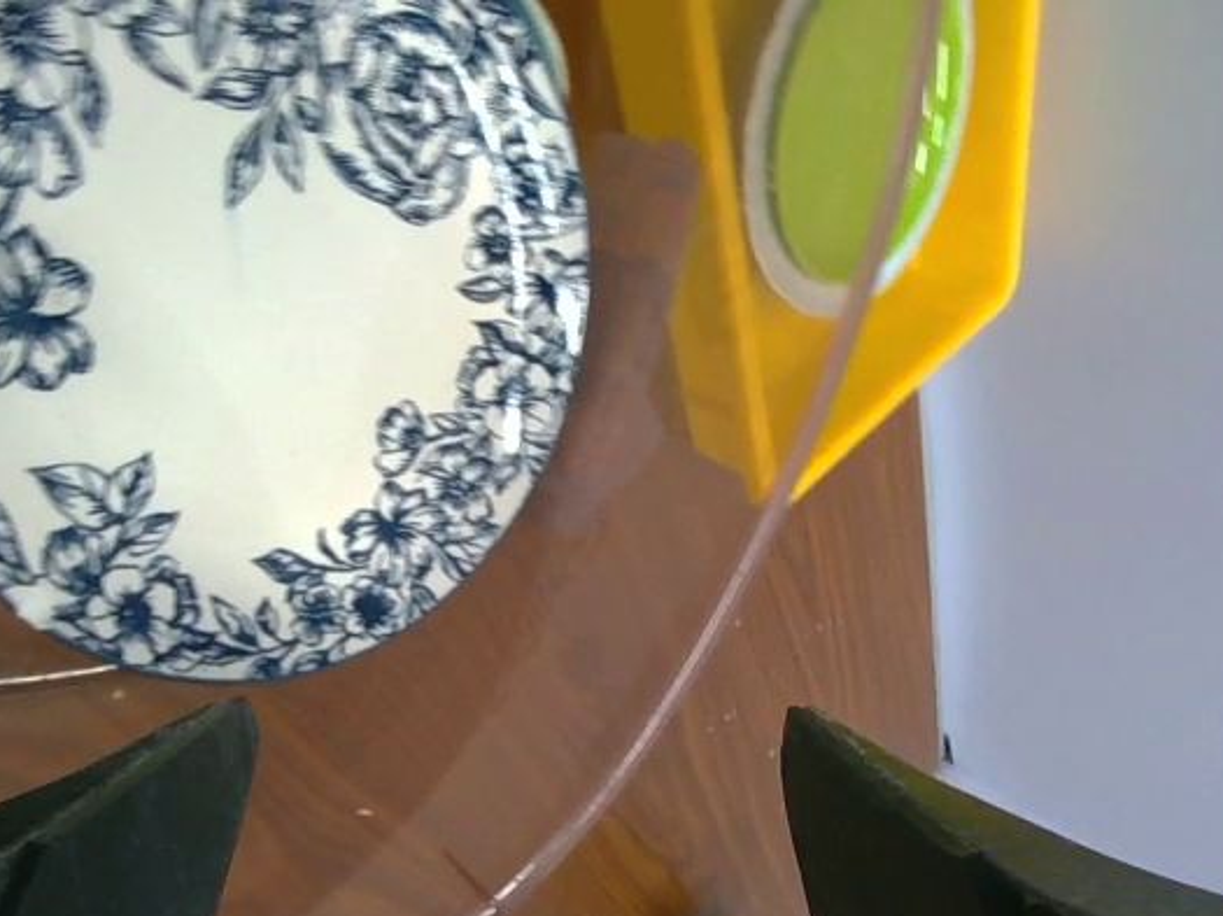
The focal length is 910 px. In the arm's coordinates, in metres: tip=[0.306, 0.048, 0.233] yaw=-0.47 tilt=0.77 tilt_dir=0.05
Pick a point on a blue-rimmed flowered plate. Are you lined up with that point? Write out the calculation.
Blue-rimmed flowered plate: pixel (220, 273)
Where the gripper would land if lowered straight down: (177, 459)
Offset right in the image ≈ 0.020 m
Offset up in the image ≈ 0.046 m
Image right, in the arm's axes = (cos(yaw), sin(yaw)) = (cos(-0.47), sin(-0.47)) = (0.892, -0.453)
Image up, in the arm's axes = (-sin(yaw), cos(yaw)) = (0.453, 0.892)
Move = offset right × image right + offset up × image up = 0.020 × (0.892, -0.453) + 0.046 × (0.453, 0.892) = (0.039, 0.032) m
New position = tip + move = (0.306, 0.048) + (0.039, 0.032) = (0.345, 0.080) m
Distance to move = √(0.039² + 0.032²) = 0.050 m
Lined up (within 0.02 m)? 0.050 ≥ 0.02, so no
